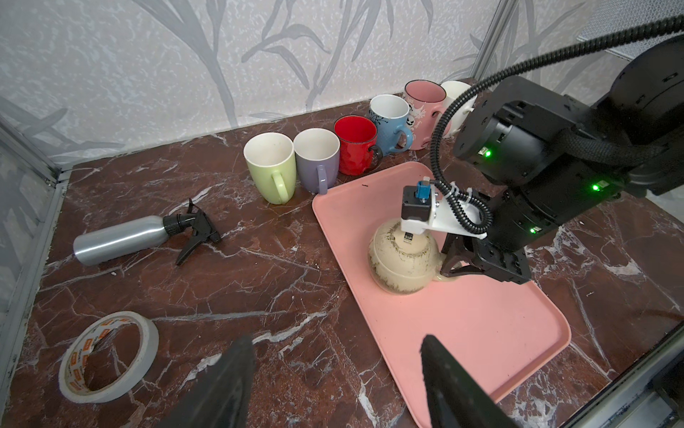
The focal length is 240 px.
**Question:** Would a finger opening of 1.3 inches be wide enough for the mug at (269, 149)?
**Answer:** No.

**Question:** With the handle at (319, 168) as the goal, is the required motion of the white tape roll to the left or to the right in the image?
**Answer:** right

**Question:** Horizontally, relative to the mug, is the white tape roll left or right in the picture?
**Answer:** left

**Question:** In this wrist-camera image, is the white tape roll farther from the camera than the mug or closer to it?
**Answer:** closer

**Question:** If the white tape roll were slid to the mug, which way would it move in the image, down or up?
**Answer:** up

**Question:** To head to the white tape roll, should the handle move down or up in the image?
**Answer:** down

